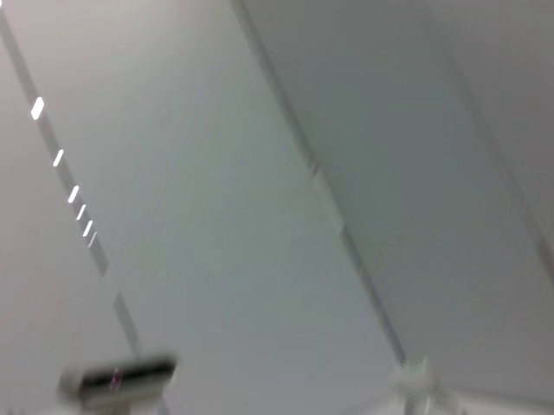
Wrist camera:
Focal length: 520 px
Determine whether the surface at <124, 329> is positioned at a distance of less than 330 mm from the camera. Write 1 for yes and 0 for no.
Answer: 0
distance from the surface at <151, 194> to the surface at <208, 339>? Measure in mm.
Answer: 251
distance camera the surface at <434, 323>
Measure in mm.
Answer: 804
